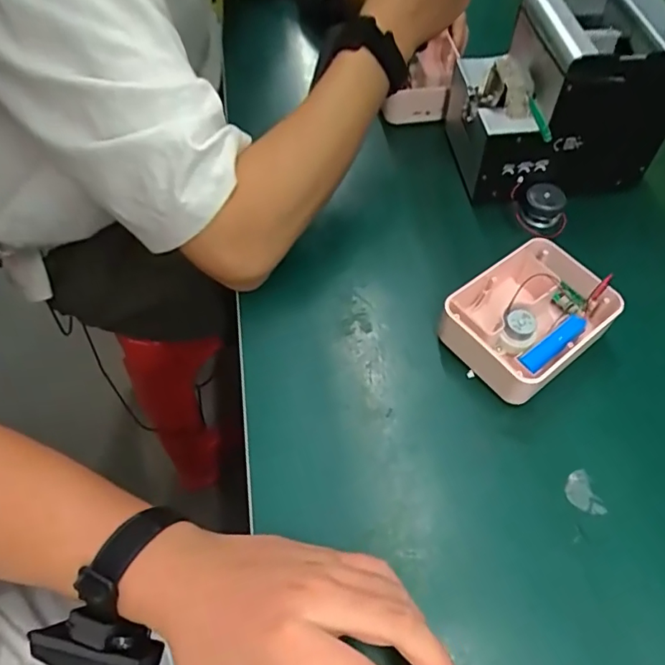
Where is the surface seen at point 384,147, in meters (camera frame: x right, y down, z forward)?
(0.063, -0.211, 0.604)

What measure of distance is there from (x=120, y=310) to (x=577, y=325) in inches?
20.76

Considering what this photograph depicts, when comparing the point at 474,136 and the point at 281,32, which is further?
the point at 281,32

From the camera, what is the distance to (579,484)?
0.355 m

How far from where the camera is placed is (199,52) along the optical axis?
0.617 meters

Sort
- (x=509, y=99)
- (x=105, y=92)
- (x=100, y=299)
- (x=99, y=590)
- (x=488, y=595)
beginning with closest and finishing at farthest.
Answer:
(x=99, y=590), (x=488, y=595), (x=105, y=92), (x=509, y=99), (x=100, y=299)

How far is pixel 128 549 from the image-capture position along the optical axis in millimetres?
307

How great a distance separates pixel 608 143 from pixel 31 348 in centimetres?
168.4

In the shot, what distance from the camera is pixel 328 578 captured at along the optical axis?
0.912 ft

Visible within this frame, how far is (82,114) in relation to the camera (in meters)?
0.394

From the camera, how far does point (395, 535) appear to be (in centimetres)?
34.4

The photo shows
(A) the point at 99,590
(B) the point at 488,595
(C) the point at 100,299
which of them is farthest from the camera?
(C) the point at 100,299

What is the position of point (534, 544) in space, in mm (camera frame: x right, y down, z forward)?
(141, 148, 334)

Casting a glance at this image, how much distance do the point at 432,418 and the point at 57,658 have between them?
0.281 metres

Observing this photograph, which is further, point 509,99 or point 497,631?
point 509,99

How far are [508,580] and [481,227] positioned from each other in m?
0.343

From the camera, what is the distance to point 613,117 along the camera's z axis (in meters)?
0.453

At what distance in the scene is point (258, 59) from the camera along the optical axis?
0.707 meters

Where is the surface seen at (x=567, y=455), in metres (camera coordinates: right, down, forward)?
(0.179, 0.094, 0.367)

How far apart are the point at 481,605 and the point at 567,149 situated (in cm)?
40.6

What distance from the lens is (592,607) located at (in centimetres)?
31.1

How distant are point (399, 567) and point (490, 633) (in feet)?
0.232
